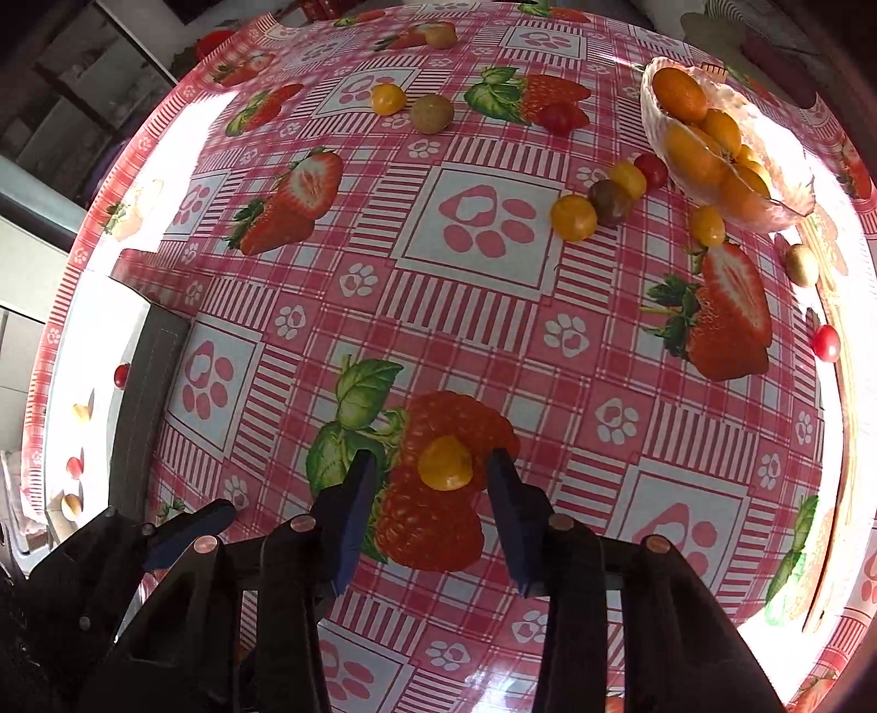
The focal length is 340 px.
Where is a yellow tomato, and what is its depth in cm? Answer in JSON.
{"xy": [445, 462], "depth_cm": 11.4}
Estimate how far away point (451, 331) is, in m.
0.139
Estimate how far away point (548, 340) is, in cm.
13.0
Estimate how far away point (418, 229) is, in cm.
15.2
